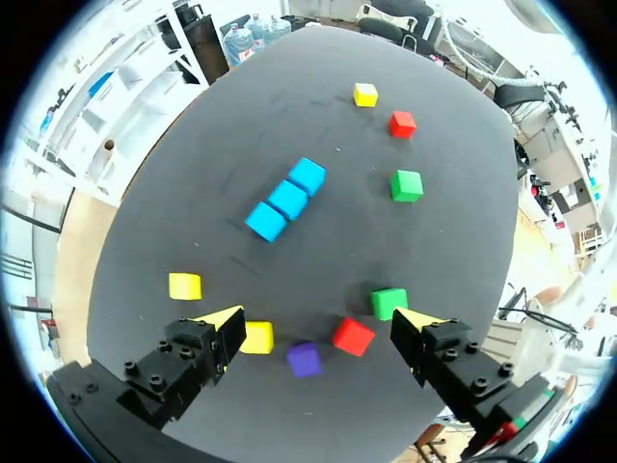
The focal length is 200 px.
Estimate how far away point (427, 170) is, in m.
0.261
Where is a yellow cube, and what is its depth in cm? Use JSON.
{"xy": [185, 285], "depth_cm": 19.8}
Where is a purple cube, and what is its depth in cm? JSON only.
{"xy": [303, 357], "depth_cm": 18.3}
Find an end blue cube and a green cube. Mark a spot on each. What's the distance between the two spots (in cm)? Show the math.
End blue cube: pixel (264, 221), depth ≈ 21.4 cm
Green cube: pixel (408, 188), depth ≈ 22.2 cm
Difference in the image plane ≈ 17.1 cm
Depth difference = 22.2 − 21.4 = 0.8 cm
Distance = √(difference in the image plane² + depth difference²) = √(17.1² + 0.8²) = 17.1 cm
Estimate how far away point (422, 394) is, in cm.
19.4
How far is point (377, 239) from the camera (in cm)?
23.9
